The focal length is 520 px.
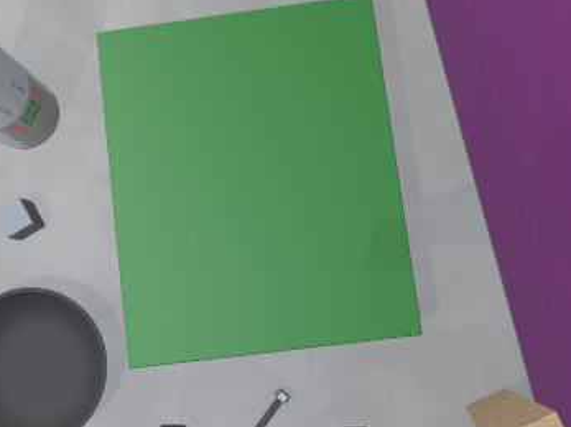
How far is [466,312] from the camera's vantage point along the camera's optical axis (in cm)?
36.8

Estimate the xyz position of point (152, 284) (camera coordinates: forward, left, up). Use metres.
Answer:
(0.327, 0.086, -0.046)

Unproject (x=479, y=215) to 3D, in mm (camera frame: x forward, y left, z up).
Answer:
(377, -136, -2)

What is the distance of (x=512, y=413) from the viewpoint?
31.6cm

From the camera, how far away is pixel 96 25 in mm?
393

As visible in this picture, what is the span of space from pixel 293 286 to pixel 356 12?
185 millimetres

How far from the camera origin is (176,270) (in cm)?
32.8

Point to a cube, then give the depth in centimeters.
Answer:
(20,219), 35.1 centimeters

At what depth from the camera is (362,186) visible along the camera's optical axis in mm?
337

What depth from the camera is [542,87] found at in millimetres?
438

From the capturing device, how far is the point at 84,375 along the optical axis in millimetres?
352

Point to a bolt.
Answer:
[272, 408]

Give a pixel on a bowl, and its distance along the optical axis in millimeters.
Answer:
(28, 368), 353 millimeters

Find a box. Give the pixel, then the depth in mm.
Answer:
(255, 184), 337 mm

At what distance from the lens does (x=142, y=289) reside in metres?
0.326
